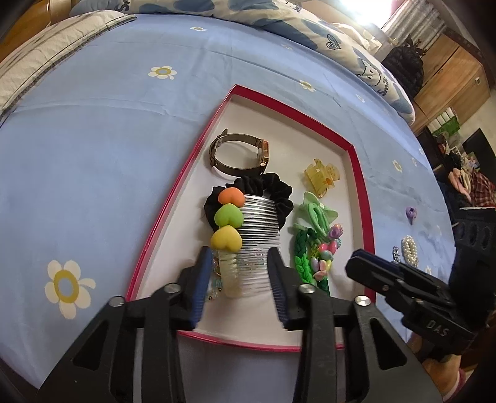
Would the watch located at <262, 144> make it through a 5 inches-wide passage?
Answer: Yes.
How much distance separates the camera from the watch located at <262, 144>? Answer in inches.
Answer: Approximately 7.6 inches.
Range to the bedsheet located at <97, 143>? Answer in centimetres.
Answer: Approximately 15.0 centimetres.
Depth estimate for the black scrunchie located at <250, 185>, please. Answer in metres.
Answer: Approximately 0.166 metres.
